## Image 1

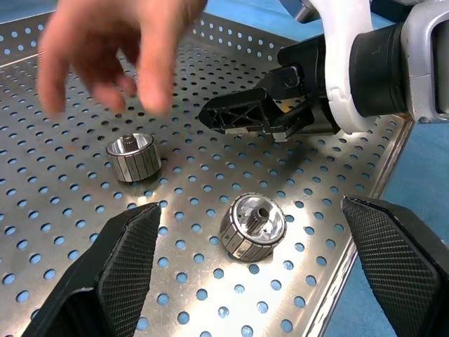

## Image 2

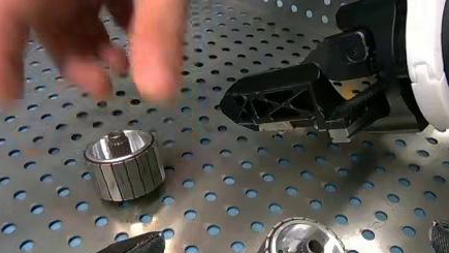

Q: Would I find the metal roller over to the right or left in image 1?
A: Left
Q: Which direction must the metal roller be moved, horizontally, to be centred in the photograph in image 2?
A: Right
